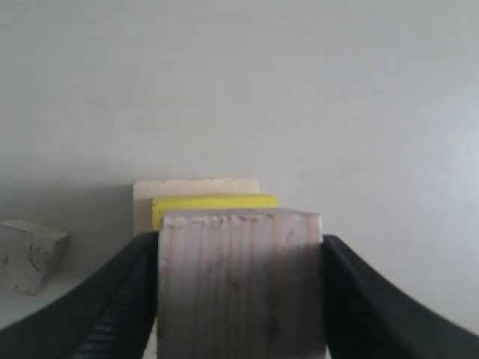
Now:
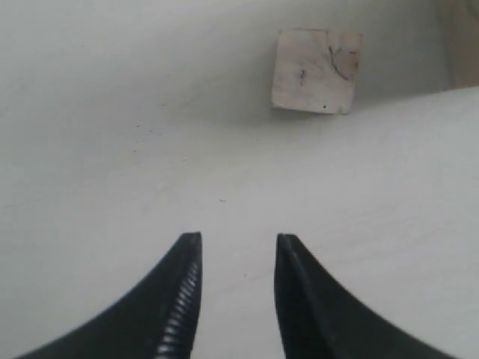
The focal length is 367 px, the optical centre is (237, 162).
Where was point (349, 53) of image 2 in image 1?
[44, 253]
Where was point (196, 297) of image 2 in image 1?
on the gripper
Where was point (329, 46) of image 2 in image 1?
[30, 245]
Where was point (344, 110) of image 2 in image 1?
[32, 292]
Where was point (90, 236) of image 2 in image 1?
out of view
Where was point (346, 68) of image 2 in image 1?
[39, 262]
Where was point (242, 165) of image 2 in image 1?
out of view
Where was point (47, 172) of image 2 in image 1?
out of view
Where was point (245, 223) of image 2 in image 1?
out of view
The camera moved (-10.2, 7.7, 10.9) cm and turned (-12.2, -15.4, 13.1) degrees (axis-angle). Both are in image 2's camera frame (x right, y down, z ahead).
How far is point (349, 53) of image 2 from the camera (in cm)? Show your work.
Same point in image 1: (44, 253)
Lens distortion: small
Corrected for the turn = (44, 253) rotated by (12.2, 15.4, -13.1) degrees = (174, 195)
Parallax in x = 174 - 349 = -175 px
Pixels from centre = 174 - 237 = -63 px
Depth = (focal length * move right - pixels from centre * move ahead) / parallax = (367 * (-10.2) - (-63) * 10.9) / (-175) = (-3743.4 - (-686.7)) / (-175) = -3056.7 / (-175) = 17.5 cm
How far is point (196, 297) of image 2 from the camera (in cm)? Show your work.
Same point in image 1: it moves with the camera, so can't triangulate
Estimated depth ~ 10.7 cm
